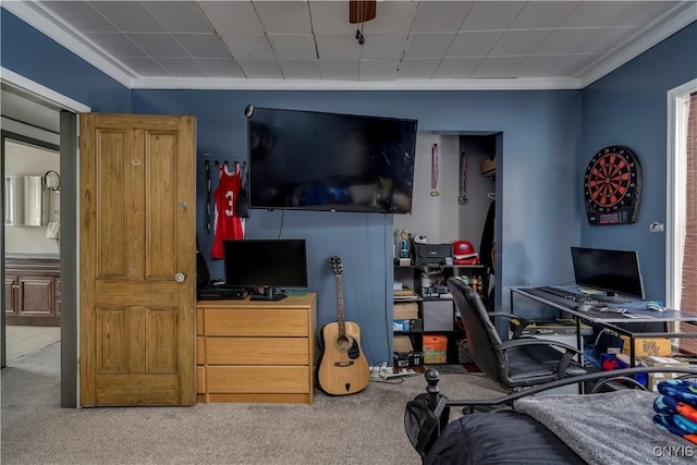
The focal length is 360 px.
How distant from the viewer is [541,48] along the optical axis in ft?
8.82

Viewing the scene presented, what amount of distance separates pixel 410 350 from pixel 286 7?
2982 mm

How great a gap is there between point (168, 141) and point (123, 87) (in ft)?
3.20

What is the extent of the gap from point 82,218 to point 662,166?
4114 mm

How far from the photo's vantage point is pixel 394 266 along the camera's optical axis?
355 centimetres

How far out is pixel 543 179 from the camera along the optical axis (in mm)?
3285

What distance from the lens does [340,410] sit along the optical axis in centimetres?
260

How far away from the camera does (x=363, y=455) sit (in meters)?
2.06

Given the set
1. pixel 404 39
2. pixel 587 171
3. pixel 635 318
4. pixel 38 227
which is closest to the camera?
pixel 635 318

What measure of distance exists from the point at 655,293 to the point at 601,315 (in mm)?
640

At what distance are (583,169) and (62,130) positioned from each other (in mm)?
4302

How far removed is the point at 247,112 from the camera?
98.3 inches

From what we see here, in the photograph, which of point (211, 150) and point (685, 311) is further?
point (211, 150)

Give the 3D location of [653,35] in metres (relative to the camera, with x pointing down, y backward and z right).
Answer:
(-1.35, -2.44, 2.10)

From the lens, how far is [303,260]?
9.29ft

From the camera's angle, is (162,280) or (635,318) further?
(162,280)

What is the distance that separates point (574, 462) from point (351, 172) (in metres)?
2.22

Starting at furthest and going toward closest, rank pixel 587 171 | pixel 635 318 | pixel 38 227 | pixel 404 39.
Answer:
pixel 38 227 → pixel 587 171 → pixel 404 39 → pixel 635 318

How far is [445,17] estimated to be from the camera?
2.29m

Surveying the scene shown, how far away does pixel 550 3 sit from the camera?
2160 millimetres

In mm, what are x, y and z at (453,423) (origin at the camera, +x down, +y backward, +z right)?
(631, -1176, 348)

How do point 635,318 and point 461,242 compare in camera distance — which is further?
point 461,242

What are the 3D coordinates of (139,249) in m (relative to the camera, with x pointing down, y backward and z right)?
(0.13, -2.65, -1.56)
